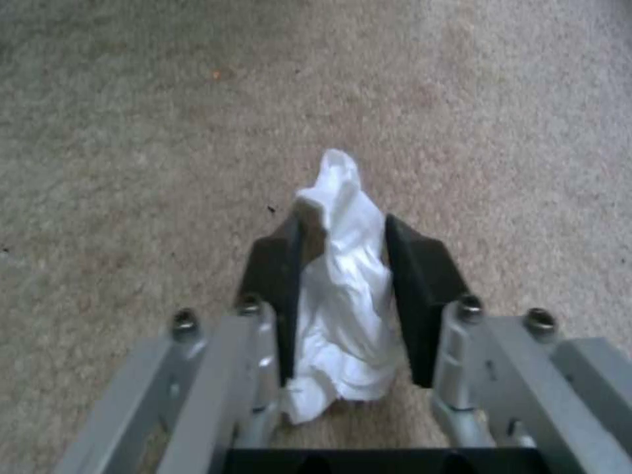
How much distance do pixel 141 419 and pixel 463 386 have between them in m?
0.073

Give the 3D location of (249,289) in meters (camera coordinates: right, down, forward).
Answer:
(-0.018, 0.010, 0.085)

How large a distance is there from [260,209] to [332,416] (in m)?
0.066

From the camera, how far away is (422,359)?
3.49 inches

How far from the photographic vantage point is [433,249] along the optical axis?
99mm

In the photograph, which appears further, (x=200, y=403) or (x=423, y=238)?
(x=423, y=238)

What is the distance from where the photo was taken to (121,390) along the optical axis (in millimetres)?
63

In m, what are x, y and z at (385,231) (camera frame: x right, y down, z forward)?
(0.026, -0.002, 0.121)

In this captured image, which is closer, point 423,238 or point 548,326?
point 548,326

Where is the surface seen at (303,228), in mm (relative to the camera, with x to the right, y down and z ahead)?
(-5, -2, 118)

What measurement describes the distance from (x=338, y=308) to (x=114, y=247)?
8.2 centimetres

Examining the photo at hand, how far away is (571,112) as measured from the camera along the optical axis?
0.636ft

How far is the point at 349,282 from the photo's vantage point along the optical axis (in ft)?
0.361

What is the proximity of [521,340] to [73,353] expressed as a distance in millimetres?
128

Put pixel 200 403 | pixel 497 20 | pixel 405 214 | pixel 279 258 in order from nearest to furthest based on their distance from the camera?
pixel 200 403, pixel 279 258, pixel 405 214, pixel 497 20

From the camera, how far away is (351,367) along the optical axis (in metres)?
0.110

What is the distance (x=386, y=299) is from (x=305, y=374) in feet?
0.111

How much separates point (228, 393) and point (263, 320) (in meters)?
0.019

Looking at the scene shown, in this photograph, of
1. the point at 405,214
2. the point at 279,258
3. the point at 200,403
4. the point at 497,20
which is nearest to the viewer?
the point at 200,403

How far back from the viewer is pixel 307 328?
0.112 meters

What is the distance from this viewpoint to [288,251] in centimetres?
9.6

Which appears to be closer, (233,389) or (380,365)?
(233,389)

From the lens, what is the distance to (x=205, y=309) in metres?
0.115
